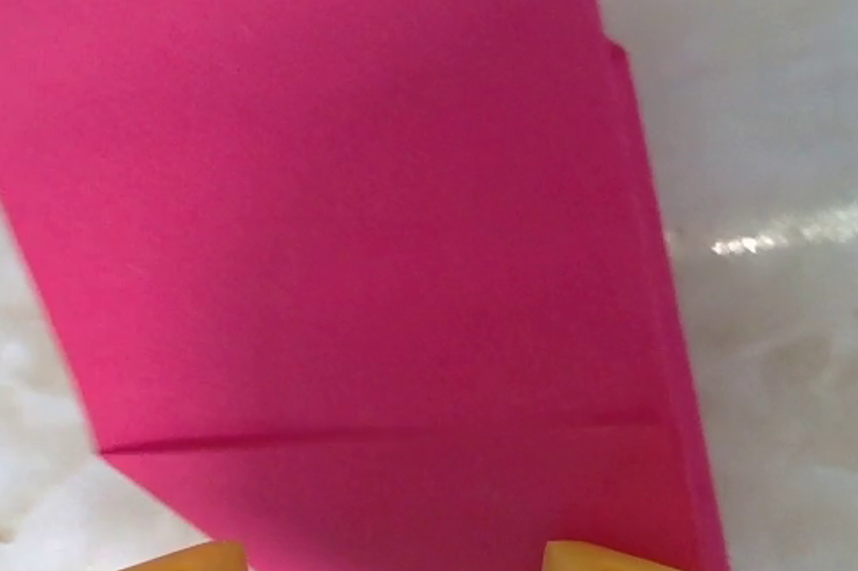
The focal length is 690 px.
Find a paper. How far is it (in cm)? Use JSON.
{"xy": [359, 238], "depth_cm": 10.0}
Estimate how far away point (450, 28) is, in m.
0.092
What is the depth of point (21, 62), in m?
0.108
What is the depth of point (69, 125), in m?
0.108
